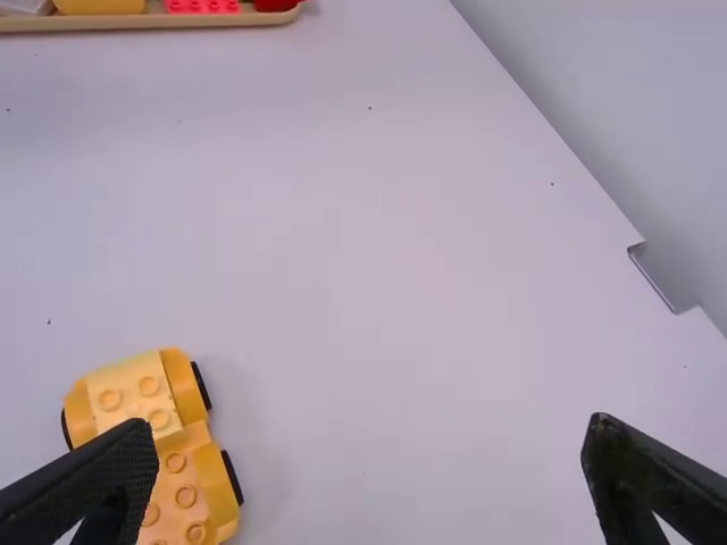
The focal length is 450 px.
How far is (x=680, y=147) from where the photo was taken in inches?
14.12

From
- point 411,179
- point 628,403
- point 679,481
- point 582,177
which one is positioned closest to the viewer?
point 679,481

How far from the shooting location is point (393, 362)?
0.271m

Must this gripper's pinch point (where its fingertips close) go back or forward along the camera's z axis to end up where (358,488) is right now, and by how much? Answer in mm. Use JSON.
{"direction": "forward", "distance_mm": 136}

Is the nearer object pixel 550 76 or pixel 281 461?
pixel 281 461

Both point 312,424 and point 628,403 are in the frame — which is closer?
point 312,424

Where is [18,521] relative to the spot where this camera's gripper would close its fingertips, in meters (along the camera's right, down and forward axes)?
(-0.048, -0.002, -0.035)

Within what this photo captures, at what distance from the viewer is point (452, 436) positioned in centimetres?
25.6

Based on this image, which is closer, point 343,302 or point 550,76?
point 343,302

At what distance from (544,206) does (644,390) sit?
6.31 inches

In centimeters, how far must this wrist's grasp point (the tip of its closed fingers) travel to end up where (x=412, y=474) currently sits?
16.5

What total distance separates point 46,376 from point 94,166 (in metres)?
0.143

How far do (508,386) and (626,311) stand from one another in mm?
129

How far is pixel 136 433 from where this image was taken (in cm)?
8.9

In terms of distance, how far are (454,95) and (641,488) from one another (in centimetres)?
40.8

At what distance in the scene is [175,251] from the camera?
0.275 metres

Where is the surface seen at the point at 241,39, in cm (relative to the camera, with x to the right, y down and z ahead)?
(-10.9, -21.2, 39.2)

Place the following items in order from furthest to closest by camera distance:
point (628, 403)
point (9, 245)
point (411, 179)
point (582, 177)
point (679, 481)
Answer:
point (582, 177)
point (411, 179)
point (628, 403)
point (9, 245)
point (679, 481)

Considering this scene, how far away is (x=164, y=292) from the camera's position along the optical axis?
0.853 ft

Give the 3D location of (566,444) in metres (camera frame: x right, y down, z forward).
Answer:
(0.123, 0.102, 0.270)

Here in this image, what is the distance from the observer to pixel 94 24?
349 millimetres

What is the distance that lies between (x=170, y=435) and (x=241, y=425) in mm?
47

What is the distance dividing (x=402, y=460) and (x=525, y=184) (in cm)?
25.7

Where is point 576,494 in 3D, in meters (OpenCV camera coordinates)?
(0.122, 0.125, 0.255)

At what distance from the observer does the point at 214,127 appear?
333mm

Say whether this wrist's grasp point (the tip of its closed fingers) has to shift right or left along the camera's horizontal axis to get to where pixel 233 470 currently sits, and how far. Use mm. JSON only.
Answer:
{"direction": "left", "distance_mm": 65}

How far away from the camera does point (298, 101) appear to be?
0.368m
